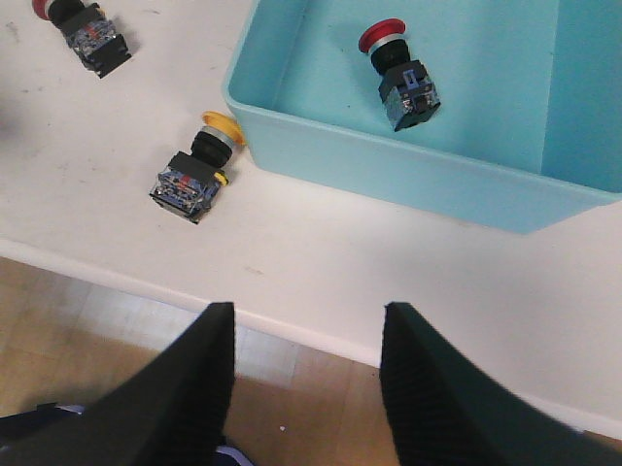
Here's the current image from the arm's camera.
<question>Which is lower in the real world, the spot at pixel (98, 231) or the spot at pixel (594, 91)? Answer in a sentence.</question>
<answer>The spot at pixel (98, 231) is lower.</answer>
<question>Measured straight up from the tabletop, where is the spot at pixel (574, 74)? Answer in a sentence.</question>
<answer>It's 1.8 inches up.</answer>
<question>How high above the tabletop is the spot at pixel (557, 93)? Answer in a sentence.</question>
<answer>It's 1.0 inches up.</answer>
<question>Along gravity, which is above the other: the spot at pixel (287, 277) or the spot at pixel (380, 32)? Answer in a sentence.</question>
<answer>The spot at pixel (380, 32) is higher.</answer>
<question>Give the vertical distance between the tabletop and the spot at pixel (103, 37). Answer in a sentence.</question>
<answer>Its height is 1.0 inches.</answer>
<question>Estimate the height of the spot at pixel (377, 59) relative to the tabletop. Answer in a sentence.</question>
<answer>Its height is 1.5 inches.</answer>
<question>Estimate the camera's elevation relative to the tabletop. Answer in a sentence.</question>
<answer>It's 13.8 inches up.</answer>
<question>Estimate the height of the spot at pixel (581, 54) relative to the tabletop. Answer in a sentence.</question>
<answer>It's 2.1 inches up.</answer>
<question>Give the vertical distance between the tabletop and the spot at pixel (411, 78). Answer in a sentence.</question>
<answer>Its height is 1.8 inches.</answer>
